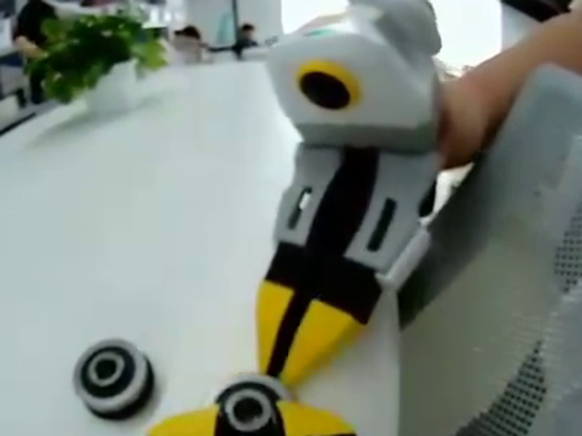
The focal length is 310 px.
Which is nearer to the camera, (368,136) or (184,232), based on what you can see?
(368,136)

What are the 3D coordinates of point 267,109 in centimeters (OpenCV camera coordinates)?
(-4.1, -21.7, 58.6)

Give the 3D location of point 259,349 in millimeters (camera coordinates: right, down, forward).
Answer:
(-14, 64, 139)

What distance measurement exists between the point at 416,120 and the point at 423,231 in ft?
0.154

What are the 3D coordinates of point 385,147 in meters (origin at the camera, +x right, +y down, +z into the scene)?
(0.047, -0.036, 0.145)

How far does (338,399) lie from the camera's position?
0.136 metres

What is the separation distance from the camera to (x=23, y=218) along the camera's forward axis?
264 millimetres

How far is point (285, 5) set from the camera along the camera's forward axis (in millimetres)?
4001

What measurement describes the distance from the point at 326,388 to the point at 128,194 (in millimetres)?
275

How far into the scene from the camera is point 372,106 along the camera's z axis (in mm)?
123

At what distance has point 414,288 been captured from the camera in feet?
0.724

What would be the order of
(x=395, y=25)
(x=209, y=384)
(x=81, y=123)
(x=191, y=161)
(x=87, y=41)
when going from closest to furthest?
(x=395, y=25)
(x=209, y=384)
(x=191, y=161)
(x=87, y=41)
(x=81, y=123)

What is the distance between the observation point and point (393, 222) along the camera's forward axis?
0.430 ft

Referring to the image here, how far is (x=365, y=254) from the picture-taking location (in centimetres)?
13.1

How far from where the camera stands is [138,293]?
18.6cm

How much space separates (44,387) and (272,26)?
16.913ft

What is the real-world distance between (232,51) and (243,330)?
204.7cm

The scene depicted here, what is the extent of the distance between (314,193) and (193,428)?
4.85 inches

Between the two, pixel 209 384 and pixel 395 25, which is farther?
pixel 209 384

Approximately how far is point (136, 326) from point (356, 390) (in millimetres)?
136

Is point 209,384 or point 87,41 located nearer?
point 209,384

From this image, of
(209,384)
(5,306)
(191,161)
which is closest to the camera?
(209,384)

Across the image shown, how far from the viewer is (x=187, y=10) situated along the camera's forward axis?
3.753 meters
